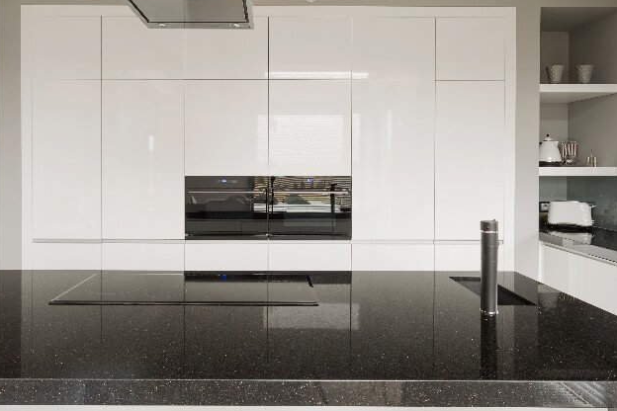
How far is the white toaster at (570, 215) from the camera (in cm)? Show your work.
Edges: (547, 212), (592, 214)
Real span ≈ 28.3 cm
Span in the image = √((592 − 547)² + (214 − 212)²) = 45 px
Focal length ≈ 610 px
Distance = focal length × real span / span in the image = 610 × 28.3 / 45 = 383.6 cm
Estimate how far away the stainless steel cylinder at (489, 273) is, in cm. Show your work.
Edges: (489, 219), (489, 316)
Real span ≈ 23.7 cm
Span in the image = 316 − 219 = 97 px
Distance = focal length × real span / span in the image = 610 × 23.7 / 97 = 149.0 cm
